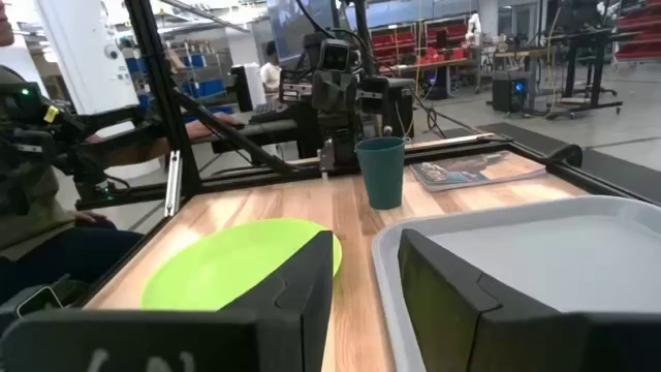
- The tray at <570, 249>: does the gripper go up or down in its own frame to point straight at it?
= down
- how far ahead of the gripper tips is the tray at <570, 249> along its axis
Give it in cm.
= 24.1
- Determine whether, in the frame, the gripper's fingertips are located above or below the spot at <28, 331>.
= above
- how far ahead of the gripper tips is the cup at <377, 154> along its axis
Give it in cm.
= 39.4
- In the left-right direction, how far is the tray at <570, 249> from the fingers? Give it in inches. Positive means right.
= 10.6
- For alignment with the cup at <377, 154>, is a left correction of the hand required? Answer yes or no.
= no
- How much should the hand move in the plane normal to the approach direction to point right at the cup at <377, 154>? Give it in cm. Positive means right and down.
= [5.9, 7.5]
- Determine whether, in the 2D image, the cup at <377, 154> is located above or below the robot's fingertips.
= above
